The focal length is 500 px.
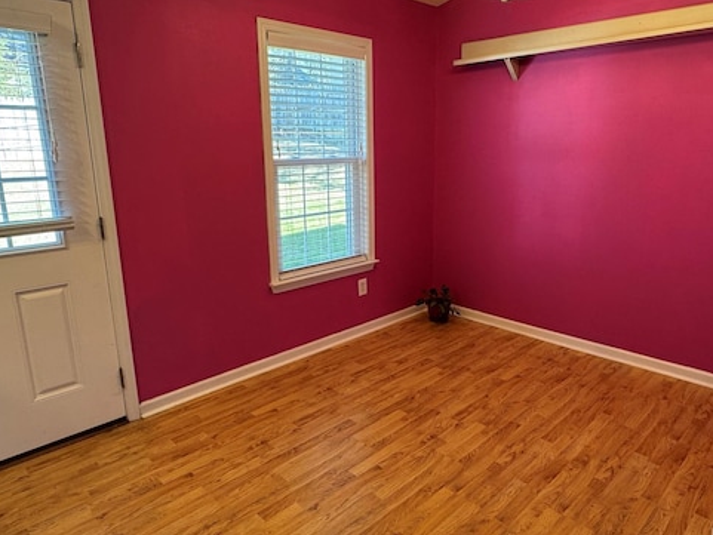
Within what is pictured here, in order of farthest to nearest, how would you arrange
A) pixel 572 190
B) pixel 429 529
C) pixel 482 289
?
pixel 482 289 → pixel 572 190 → pixel 429 529

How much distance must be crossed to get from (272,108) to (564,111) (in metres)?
1.81

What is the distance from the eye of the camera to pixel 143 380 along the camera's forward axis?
8.75 ft

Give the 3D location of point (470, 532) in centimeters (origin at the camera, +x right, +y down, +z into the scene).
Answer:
(42, 97, 182)

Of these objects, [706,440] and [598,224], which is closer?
[706,440]

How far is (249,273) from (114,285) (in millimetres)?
733

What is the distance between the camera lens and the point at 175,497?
6.87 ft

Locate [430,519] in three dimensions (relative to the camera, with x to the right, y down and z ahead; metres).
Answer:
(0.28, 0.95, 1.90)

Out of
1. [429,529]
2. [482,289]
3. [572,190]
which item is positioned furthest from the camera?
[482,289]

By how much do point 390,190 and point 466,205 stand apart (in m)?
0.61

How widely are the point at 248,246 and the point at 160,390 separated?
0.90m

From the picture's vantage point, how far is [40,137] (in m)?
2.18

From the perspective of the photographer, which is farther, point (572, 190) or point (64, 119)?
point (572, 190)

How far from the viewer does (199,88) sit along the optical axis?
2.59 metres

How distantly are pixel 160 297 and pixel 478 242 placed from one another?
2.26 m

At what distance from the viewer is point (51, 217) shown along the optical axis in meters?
2.26

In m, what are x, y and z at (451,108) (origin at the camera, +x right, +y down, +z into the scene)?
(0.72, -1.20, 3.71)

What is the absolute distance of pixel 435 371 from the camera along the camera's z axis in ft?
10.2

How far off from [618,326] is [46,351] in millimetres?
3171

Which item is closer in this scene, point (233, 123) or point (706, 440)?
point (706, 440)

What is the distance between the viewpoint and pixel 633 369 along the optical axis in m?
3.01

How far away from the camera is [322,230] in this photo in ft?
10.9

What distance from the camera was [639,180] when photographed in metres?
2.85
